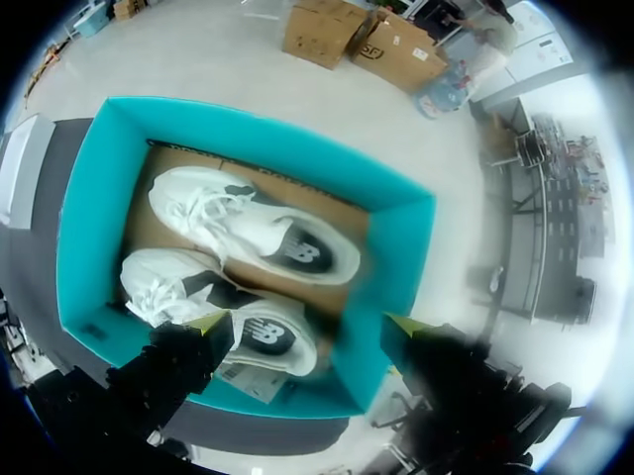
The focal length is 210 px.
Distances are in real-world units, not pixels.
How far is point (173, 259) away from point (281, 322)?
161 millimetres

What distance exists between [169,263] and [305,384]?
0.242 m

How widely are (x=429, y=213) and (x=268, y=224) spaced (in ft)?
0.567

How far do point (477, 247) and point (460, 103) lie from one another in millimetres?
1305

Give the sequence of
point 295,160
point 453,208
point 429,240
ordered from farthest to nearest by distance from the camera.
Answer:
1. point 453,208
2. point 295,160
3. point 429,240

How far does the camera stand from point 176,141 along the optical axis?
23.0 cm

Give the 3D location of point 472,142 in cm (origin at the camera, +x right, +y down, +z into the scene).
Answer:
(167.2, -100.6, 151.0)

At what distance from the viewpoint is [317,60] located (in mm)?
1072

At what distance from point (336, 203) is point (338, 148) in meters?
0.154

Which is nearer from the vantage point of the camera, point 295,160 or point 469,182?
point 295,160

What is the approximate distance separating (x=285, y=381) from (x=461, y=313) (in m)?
1.976

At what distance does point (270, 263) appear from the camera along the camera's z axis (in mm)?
208

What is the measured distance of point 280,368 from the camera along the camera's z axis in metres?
0.219

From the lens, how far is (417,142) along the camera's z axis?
4.288ft

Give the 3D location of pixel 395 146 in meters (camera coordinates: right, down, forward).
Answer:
(0.585, -0.641, 1.255)

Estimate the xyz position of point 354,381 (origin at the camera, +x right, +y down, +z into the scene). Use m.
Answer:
(0.060, 0.195, 0.236)

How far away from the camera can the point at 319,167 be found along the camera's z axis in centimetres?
23.0

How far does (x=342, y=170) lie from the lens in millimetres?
220

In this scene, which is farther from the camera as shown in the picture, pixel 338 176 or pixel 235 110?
pixel 338 176

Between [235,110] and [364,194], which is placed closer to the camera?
[235,110]

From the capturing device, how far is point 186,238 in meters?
0.270

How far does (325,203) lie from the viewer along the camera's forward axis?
323 millimetres

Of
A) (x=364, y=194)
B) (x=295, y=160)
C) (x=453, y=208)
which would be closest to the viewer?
(x=295, y=160)
